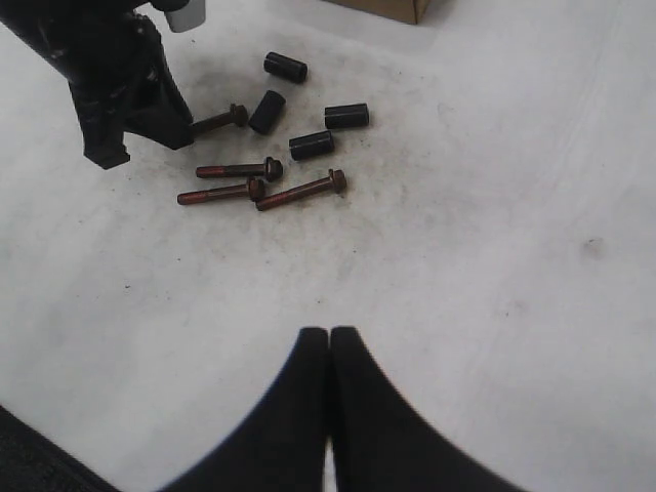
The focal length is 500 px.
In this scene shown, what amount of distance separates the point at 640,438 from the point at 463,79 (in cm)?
27.5

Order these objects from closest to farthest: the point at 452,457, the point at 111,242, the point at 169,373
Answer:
the point at 452,457 → the point at 169,373 → the point at 111,242

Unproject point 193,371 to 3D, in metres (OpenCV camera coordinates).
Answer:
(-0.101, 0.110, 0.373)

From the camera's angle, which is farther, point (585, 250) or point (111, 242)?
point (111, 242)

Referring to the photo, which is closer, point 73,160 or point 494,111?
point 494,111

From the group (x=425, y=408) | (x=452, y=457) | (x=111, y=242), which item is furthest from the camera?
(x=111, y=242)

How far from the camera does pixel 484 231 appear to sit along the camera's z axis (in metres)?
0.360

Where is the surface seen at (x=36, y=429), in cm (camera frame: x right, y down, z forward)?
(-22.4, 15.7, 38.5)

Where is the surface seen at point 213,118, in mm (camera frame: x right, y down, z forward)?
(-100, -91, 433)

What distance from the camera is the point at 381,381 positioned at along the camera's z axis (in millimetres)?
90

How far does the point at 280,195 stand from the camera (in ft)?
1.295

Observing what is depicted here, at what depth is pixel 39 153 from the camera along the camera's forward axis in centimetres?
46.9

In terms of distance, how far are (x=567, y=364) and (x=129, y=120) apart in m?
0.344

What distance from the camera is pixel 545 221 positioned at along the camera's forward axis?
1.159 feet

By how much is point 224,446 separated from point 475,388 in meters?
0.291

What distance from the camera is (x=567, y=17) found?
0.399 meters

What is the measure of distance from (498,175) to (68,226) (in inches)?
14.13

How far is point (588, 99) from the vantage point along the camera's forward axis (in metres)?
0.375

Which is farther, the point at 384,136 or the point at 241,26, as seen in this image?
the point at 241,26

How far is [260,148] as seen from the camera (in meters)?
0.421

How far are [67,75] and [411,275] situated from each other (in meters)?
0.265

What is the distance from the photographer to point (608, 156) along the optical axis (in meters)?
0.359

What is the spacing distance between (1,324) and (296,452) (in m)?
0.446
